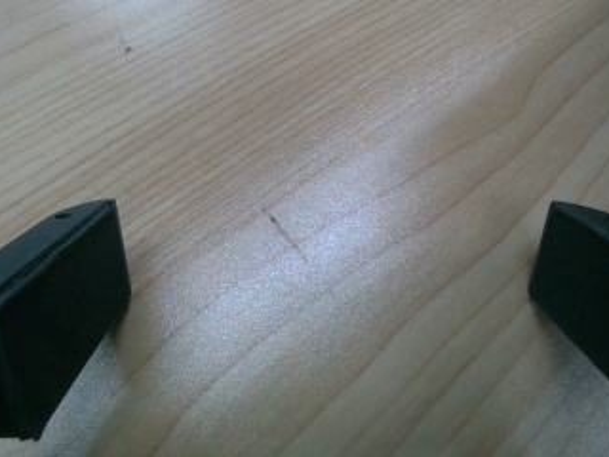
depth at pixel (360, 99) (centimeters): 11.6
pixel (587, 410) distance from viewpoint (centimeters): 8.7
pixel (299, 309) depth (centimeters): 9.4
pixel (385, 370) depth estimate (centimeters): 8.9
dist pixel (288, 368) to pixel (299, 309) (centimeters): 1.3
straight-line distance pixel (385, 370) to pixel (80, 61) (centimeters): 11.8
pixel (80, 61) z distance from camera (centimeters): 12.0
